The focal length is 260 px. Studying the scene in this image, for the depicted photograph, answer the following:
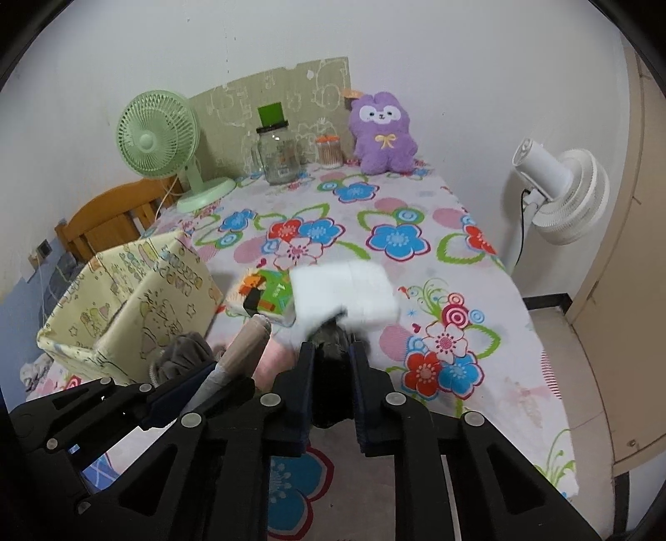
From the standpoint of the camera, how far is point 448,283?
0.811 feet

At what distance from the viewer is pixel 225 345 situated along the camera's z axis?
23.2cm

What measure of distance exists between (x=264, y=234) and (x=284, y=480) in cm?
32.5

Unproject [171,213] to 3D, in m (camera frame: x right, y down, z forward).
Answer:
(-0.421, -0.189, 0.563)

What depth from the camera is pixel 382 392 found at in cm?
8.5

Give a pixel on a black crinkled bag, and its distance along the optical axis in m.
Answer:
(329, 333), 0.143 m

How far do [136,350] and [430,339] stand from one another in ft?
0.783

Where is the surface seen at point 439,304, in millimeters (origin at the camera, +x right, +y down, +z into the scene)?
(103, 19, 229)

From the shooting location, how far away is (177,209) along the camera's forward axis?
55.6cm

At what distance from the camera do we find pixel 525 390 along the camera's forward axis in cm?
14.8

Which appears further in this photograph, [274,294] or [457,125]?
[457,125]

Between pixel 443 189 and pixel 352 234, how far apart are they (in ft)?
0.711

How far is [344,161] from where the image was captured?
0.600 m

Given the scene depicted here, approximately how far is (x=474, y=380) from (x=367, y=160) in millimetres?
460

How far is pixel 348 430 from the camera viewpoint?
16.1 centimetres

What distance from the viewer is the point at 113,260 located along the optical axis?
9.62 inches

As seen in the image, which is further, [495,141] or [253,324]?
[495,141]

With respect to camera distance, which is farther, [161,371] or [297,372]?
[161,371]
